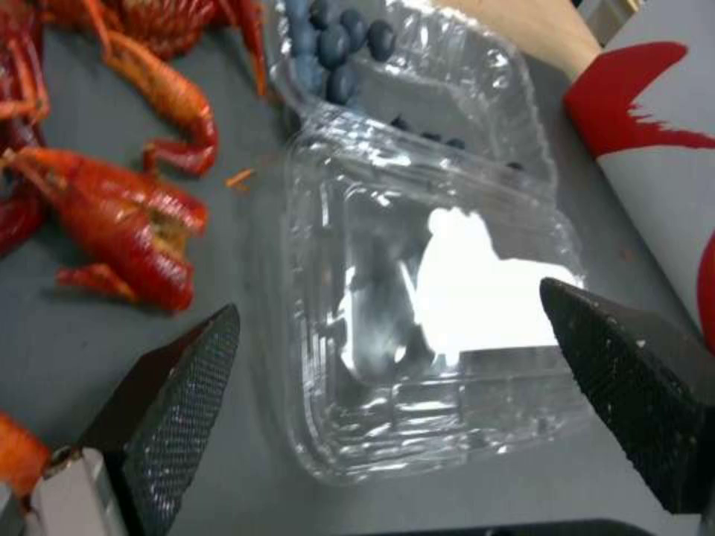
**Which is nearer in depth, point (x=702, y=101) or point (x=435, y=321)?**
point (x=435, y=321)

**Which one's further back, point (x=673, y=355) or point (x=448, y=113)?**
point (x=448, y=113)

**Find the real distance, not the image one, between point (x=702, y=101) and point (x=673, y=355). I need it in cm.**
about 34.9 cm

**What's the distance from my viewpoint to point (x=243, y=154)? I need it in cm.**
about 17.1 cm

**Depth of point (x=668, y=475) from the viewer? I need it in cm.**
about 7.2 cm

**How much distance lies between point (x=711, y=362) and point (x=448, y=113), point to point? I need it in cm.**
about 23.1 cm

